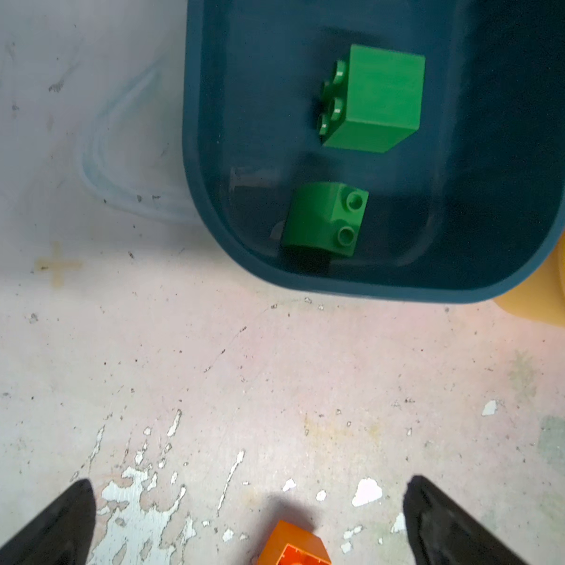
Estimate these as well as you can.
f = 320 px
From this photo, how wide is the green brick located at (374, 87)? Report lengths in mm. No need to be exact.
49
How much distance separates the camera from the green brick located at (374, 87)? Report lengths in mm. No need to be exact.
150
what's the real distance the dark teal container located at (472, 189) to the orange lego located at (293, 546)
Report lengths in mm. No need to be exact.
217
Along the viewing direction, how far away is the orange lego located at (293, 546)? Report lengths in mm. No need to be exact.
188
